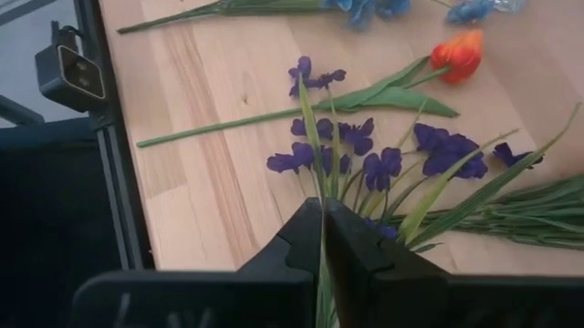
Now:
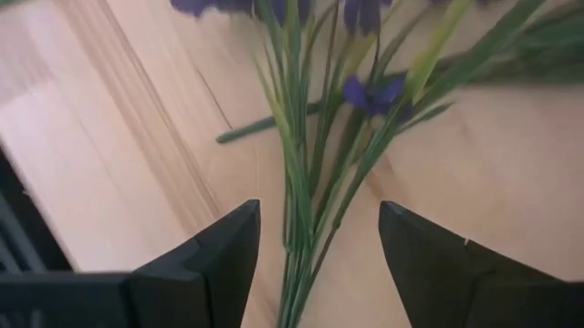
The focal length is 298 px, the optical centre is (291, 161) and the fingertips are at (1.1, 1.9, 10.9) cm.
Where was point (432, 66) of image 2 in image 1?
[424, 215]
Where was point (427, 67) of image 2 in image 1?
[420, 215]
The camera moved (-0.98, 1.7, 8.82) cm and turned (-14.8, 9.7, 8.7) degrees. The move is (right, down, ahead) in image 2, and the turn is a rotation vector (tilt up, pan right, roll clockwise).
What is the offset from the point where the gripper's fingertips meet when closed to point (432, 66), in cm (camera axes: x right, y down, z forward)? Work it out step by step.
Same point in image 1: (424, 215)
Lens distortion: small
Without the rotation = (424, 215) rotated by (14.8, -9.7, -8.7) degrees = (367, 121)
Disparity in x = 367 - 432 = -65 px
Pixels from centre = 367 - 291 = 76 px
Depth = (focal length * move right - pixels from centre * move ahead) / disparity = (298 * (-0.98) - 76 * 8.82) / (-65) = (-292.04 - 670.32) / (-65) = -962.36 / (-65) = 14.8 cm
Right of the camera = (x - centre x) * depth / focal length = (432 - 291) * 14.8 / 298 = 7.0 cm
Down from the camera = (y - centre y) * depth / focal length = (66 - 161) * 14.8 / 298 = -4.7 cm
From the fingertips = (right, down, depth) - fingertips = (7.0, -4.7, 14.8) - (1.1, 1.9, 10.9) = (5.9, -6.6, 3.9) cm
Would closing now pinch that exact spot? no
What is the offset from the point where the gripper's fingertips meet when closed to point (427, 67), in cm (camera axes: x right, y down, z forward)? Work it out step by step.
Same point in image 1: (420, 215)
Lens distortion: small
Without the rotation = (420, 215) rotated by (14.8, -9.7, -8.7) degrees = (364, 121)
Disparity in x = 364 - 427 = -63 px
Pixels from centre = 364 - 291 = 73 px
Depth = (focal length * move right - pixels from centre * move ahead) / disparity = (298 * (-0.98) - 73 * 8.82) / (-63) = (-292.04 - 643.86) / (-63) = -935.9 / (-63) = 14.9 cm
Right of the camera = (x - centre x) * depth / focal length = (427 - 291) * 14.9 / 298 = 6.8 cm
Down from the camera = (y - centre y) * depth / focal length = (67 - 161) * 14.9 / 298 = -4.7 cm
From the fingertips = (right, down, depth) - fingertips = (6.8, -4.7, 14.9) - (1.1, 1.9, 10.9) = (5.7, -6.6, 4.0) cm
Would closing now pinch that exact spot? no
